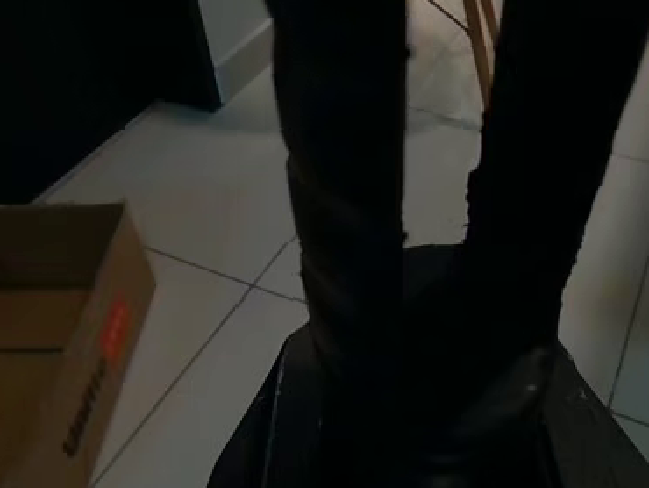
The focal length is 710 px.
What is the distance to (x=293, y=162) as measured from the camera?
6.0cm

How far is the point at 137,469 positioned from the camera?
0.943 m

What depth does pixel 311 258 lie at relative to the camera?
0.063m

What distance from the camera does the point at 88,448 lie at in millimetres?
928

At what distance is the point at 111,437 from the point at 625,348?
28.44 inches

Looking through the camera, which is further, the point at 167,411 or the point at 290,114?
the point at 167,411

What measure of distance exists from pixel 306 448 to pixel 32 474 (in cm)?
82.7

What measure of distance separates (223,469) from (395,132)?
0.135 feet

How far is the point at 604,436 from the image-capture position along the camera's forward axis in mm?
76

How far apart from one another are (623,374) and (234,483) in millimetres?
1001

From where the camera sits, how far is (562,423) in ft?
0.250

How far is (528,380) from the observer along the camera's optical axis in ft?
0.226

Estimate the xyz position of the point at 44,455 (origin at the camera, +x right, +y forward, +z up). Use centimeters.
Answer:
(-31.7, 82.4, -23.8)

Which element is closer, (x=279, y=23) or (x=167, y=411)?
(x=279, y=23)

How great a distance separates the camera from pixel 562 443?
7.4 cm

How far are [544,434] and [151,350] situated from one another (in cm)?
104.6

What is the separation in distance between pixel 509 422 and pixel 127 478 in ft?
3.128

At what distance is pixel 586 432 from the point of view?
0.248 ft

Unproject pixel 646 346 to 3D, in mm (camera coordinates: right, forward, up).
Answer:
(456, 996, -145)

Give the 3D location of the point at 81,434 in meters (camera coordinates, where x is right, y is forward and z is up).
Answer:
(-0.305, 0.910, -0.238)
